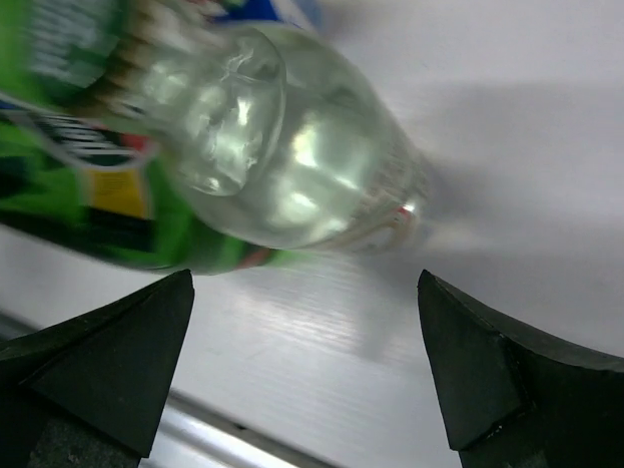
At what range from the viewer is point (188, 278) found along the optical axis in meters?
0.15

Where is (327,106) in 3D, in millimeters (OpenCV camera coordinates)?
(4, -35, 108)

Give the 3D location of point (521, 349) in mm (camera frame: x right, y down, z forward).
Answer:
(40, 22, 74)

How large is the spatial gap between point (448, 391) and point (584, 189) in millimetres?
115

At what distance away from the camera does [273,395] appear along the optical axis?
0.22 m

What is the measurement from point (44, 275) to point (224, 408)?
198mm

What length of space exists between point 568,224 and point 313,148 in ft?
0.42

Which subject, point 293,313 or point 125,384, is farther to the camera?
point 293,313

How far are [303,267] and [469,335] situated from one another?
0.14 metres

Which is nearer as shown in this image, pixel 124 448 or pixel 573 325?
pixel 124 448

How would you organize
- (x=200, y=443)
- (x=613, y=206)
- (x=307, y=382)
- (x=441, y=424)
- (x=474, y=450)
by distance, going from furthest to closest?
(x=200, y=443) > (x=307, y=382) > (x=441, y=424) > (x=613, y=206) > (x=474, y=450)

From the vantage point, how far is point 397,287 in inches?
7.77

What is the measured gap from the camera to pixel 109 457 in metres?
0.10

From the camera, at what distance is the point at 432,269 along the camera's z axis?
0.19 metres

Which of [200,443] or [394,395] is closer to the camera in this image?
[394,395]

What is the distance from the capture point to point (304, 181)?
109 mm

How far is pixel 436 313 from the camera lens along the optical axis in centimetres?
12.2

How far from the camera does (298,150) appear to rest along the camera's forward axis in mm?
107

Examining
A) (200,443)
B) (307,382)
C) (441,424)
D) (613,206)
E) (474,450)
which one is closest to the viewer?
(474,450)

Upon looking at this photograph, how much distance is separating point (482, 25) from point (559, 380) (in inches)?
7.44

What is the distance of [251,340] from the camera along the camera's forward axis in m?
0.23

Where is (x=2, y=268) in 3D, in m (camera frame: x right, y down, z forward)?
(-0.271, 0.030, 0.344)

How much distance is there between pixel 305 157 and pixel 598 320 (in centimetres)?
14.3
